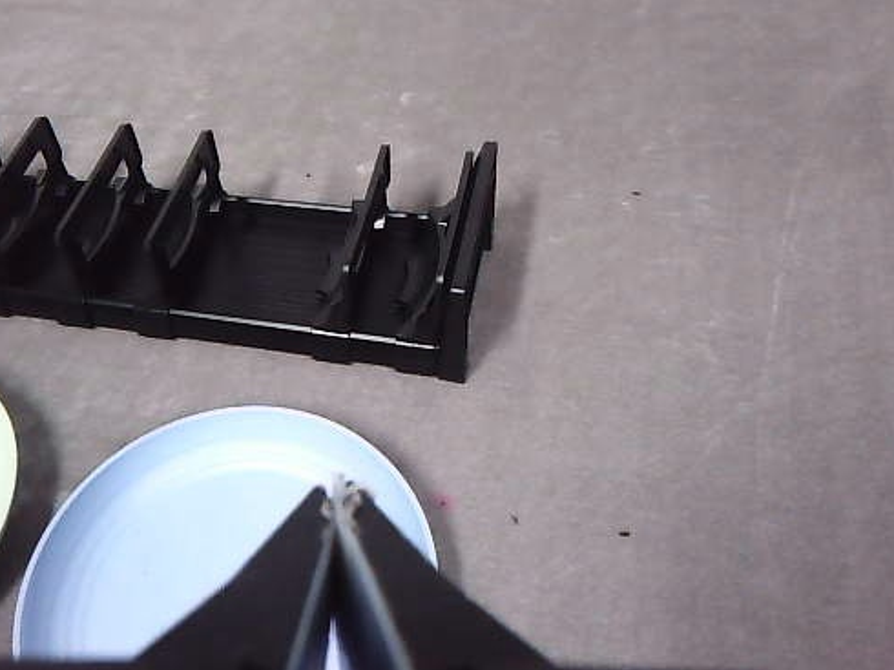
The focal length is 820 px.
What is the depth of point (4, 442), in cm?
46.4
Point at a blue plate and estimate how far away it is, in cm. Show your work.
Position in the image: (187, 530)
Edge pixels: (22, 579), (392, 466)
Size in the image = sqrt((392 - 22)^2 + (579 - 466)^2) = 387 px
True size: about 18.7 cm
Depth = focal length * true size / size in the image = 820 * 18.7 / 387 = 39.6 cm
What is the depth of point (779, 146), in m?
0.552
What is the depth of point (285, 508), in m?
0.434
